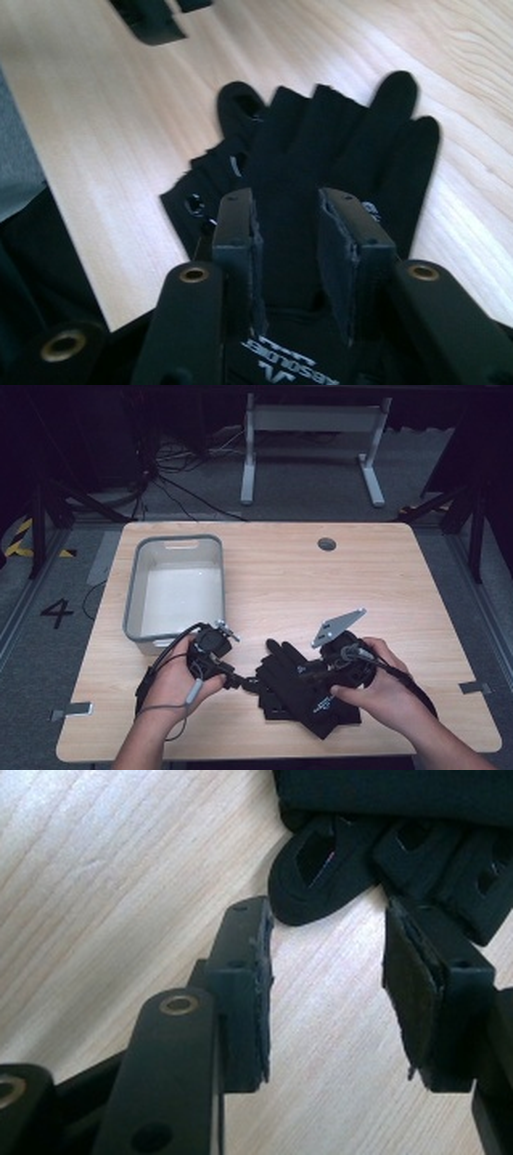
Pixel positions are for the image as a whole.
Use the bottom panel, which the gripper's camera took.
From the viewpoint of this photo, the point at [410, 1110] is 16.8 centimeters away.
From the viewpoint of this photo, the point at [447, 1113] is 17.1 centimeters away.
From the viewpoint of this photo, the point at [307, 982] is 16.3 centimeters away.
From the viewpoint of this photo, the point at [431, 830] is 15.6 centimeters away.
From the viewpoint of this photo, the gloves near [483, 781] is 15.1 centimeters away.
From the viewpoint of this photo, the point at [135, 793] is 15.4 centimeters away.
